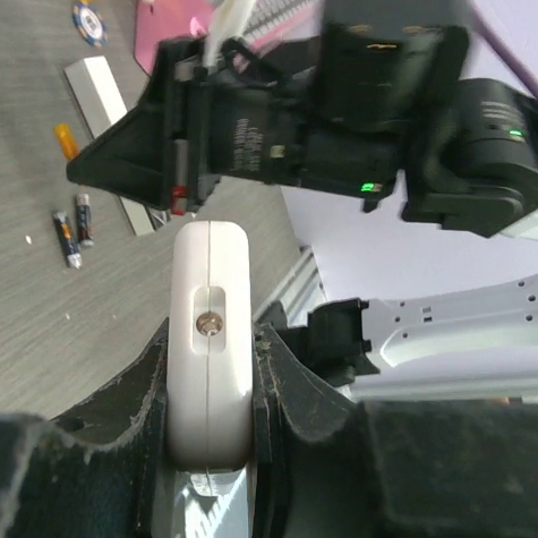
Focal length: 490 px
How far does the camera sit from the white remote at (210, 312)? 3.9 in
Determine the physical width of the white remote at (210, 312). 0.6 in
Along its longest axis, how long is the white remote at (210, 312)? 2.0 in
